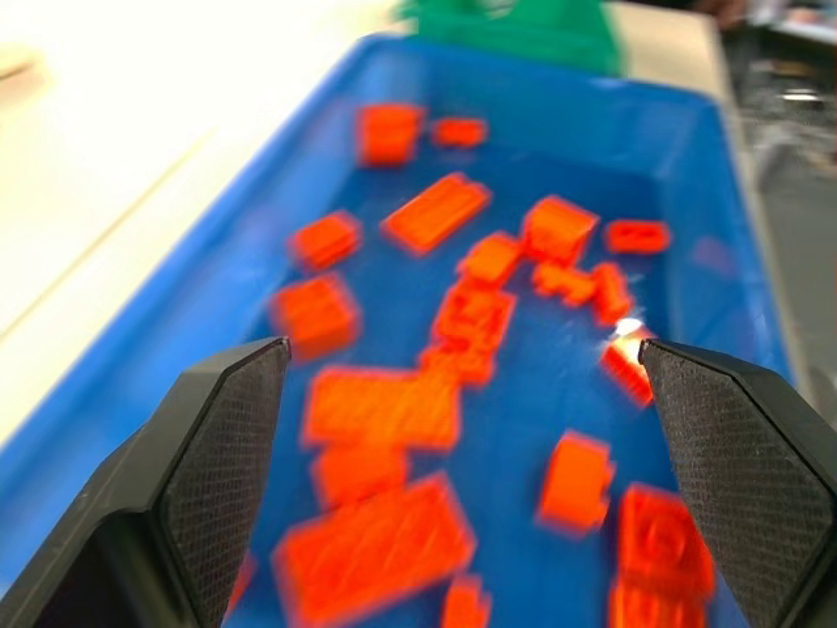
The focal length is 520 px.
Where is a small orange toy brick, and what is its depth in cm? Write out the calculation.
Position in the image: (323, 242)
Edges: (317, 222), (338, 261)
Size in pixels = sqrt((338 - 317)^2 + (261 - 222)^2) = 44 px
Actual size ≈ 2.4 cm
Distance = focal length * actual size / size in pixels = 520 * 2.4 / 44 = 28.4 cm
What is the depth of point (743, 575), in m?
0.071
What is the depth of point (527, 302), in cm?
26.4
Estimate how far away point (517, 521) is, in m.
0.194
